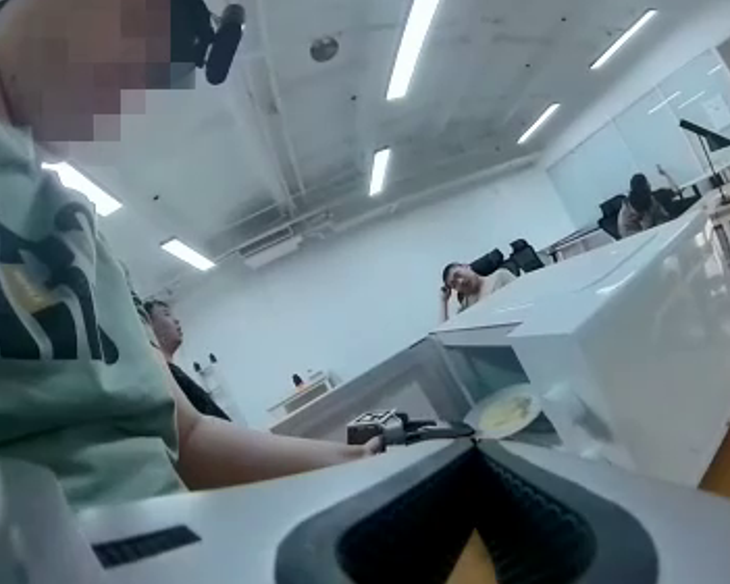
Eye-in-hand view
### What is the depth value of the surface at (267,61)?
2388 millimetres

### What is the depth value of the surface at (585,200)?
4912 millimetres

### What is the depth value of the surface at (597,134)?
4149 millimetres

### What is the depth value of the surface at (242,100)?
2637 millimetres

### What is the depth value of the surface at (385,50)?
3037 millimetres

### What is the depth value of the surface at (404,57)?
2147 millimetres

